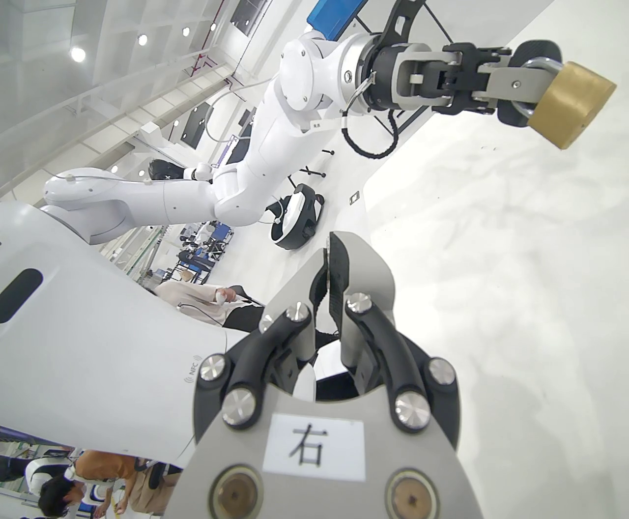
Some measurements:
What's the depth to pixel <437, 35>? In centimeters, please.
133.3
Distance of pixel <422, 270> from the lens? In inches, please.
13.2
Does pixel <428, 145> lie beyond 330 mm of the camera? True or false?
true
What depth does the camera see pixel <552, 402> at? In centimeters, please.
16.6
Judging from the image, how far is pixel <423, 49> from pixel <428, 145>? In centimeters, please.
29.8
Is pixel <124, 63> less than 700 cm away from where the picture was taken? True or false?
true
